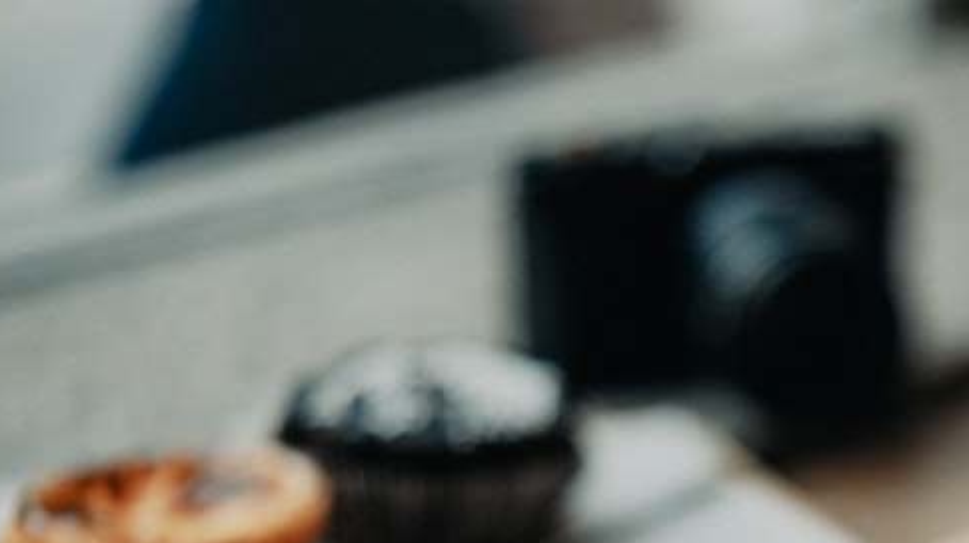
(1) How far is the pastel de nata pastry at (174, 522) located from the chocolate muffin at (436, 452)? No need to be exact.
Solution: 7 centimeters
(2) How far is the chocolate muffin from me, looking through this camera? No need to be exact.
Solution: 77 centimeters
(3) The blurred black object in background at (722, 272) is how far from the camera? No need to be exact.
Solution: 91 centimeters
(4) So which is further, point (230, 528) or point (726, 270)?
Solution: point (726, 270)
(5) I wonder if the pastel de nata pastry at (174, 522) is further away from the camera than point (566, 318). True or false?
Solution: false
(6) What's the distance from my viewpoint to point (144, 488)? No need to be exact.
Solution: 74 centimeters
